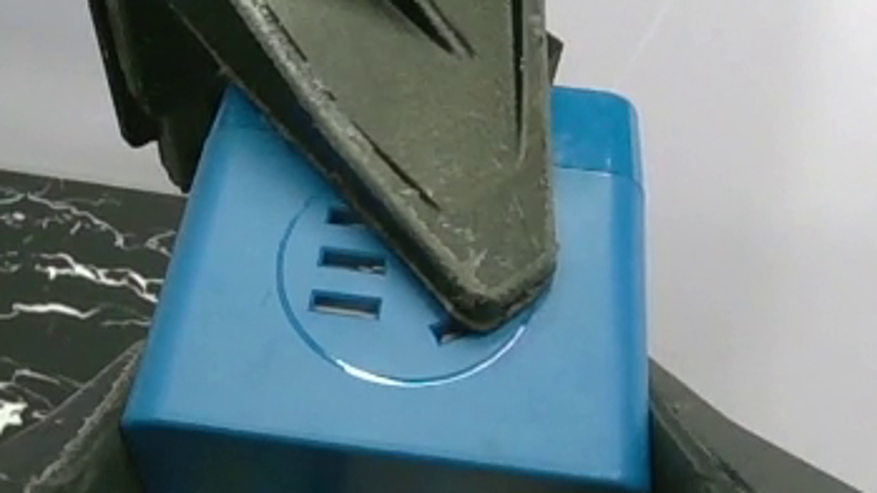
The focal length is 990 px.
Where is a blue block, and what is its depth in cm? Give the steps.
Position in the image: (307, 381)
Opposite edges: (142, 365), (645, 353)
Size in the image = sqrt((645 - 142)**2 + (365 - 353)**2) = 503 px
Actual size ~ 5.8 cm
Distance = focal length * actual size / size in the image = 990 * 5.8 / 503 = 11.4 cm
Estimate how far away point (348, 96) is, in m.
0.118
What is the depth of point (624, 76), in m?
0.777
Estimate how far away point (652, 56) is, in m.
0.762
